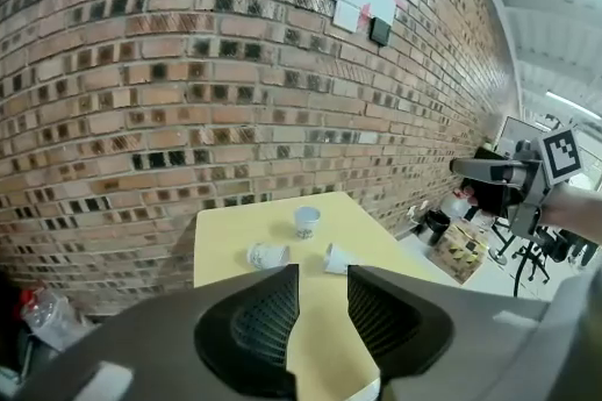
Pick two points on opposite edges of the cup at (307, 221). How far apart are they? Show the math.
Physical size ≈ 9.3 cm
Edges: (307, 207), (307, 238)
Size in the image = 238 − 207 = 31 px
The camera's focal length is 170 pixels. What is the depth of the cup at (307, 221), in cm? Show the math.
Distance = focal length × physical size / size in the image = 170 × 9.3 / 31 = 51.0 cm
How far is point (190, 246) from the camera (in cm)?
56.9
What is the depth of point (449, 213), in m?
1.689
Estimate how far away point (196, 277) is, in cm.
33.3
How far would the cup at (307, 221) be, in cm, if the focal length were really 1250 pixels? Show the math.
Distance = focal length × physical size / size in the image = 1250 × 9.3 / 31 = 375.0 cm
